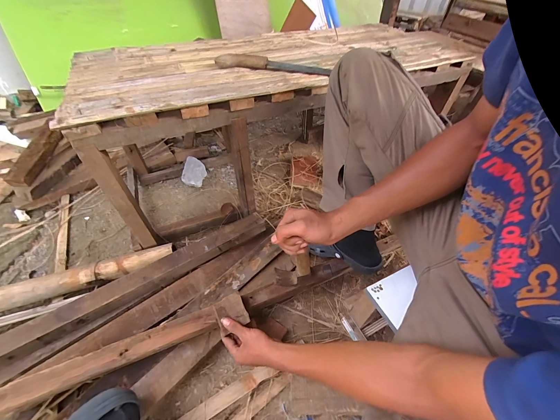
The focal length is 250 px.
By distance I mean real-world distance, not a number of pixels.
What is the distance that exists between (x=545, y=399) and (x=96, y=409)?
58.3 cm

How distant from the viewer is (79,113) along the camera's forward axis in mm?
467

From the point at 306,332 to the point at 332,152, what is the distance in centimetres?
45.2

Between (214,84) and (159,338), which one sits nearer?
(159,338)

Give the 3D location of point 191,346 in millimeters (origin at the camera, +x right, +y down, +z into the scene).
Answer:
(-199, 308, 563)

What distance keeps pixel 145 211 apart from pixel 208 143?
17.42 inches

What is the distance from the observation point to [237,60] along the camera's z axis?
64.1 centimetres

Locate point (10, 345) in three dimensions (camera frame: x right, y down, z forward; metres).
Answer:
(-0.567, 0.285, 0.526)

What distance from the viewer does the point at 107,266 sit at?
674 millimetres

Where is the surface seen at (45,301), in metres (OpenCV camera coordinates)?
(-0.624, 0.243, 0.667)

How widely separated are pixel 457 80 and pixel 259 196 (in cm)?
77.7

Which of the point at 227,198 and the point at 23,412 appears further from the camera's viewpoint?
the point at 227,198

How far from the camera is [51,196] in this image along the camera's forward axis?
899 mm

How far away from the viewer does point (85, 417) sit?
407 mm

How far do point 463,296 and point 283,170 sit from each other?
0.834 m

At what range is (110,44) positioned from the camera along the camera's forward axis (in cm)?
138.9

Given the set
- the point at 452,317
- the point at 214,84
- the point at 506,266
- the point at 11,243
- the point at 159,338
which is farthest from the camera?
the point at 11,243

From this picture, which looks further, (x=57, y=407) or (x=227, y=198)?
(x=227, y=198)

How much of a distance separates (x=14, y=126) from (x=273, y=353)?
1.400 meters

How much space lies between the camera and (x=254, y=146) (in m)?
1.182

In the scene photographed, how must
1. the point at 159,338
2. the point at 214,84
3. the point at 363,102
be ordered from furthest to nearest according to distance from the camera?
the point at 214,84 > the point at 159,338 > the point at 363,102

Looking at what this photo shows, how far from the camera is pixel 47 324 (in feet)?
1.822

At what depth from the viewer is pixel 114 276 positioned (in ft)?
2.232
